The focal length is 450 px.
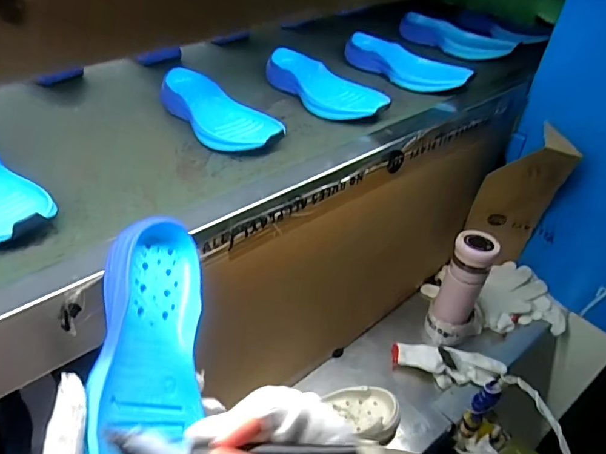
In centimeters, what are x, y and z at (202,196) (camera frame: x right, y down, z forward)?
(-11.7, -3.6, 51.0)

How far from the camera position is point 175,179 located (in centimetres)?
53.5

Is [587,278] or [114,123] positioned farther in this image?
[587,278]

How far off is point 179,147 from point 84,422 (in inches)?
15.26

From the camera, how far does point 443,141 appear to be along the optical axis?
0.697 m

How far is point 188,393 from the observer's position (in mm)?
354

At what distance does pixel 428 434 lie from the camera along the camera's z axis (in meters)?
0.742

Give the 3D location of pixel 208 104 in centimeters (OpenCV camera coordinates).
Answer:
(-13.9, -18.0, 64.3)

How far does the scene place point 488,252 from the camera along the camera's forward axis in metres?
0.760

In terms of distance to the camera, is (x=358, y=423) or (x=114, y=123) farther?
(x=358, y=423)

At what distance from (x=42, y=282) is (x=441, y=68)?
2.247 ft

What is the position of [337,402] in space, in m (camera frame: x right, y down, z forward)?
(0.056, 0.293, 0.750)

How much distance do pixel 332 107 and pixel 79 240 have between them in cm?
42.0

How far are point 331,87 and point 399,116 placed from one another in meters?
0.119

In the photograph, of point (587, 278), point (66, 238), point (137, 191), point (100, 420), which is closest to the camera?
point (100, 420)

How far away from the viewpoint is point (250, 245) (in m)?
0.514

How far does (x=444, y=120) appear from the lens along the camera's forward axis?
2.265ft

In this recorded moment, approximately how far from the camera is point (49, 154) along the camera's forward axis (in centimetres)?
55.8

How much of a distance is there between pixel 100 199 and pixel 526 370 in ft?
3.282

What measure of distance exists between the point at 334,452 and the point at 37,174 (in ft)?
1.527

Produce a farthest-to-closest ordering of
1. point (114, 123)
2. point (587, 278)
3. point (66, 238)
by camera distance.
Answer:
1. point (587, 278)
2. point (114, 123)
3. point (66, 238)

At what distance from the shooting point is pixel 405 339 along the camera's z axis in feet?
3.040

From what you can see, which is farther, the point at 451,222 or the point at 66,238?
the point at 451,222
